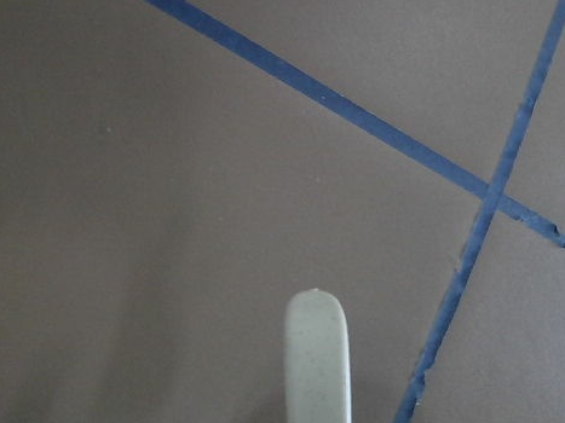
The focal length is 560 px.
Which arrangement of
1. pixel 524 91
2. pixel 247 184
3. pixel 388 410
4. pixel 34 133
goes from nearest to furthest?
pixel 34 133 < pixel 247 184 < pixel 388 410 < pixel 524 91

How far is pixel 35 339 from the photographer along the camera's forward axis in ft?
0.79

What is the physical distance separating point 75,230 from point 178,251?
46 mm

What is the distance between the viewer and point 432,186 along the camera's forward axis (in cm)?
30.4

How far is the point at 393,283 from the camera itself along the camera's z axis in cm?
29.5

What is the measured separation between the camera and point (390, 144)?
29.6 centimetres

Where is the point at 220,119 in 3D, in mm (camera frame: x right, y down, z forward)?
(-29, -44, 267)

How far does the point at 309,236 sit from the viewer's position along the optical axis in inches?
11.04

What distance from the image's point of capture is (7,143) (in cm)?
23.7

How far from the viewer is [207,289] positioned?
0.26m

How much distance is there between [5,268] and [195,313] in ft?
0.27

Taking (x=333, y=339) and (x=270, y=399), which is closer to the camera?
(x=333, y=339)

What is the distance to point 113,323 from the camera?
250 millimetres

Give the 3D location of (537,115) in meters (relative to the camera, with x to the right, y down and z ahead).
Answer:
(0.149, -0.056, 0.328)

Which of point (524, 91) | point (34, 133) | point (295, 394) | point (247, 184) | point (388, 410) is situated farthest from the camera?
point (524, 91)

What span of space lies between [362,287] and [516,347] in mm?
103

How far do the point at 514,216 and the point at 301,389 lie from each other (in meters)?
0.21

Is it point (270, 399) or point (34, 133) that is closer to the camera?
point (34, 133)

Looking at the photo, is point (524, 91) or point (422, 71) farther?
point (524, 91)

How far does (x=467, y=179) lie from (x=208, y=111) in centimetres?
14.8

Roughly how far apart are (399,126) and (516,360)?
0.488 feet

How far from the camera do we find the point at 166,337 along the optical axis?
0.844ft

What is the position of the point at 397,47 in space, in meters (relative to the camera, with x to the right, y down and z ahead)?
(0.061, -0.087, 0.298)
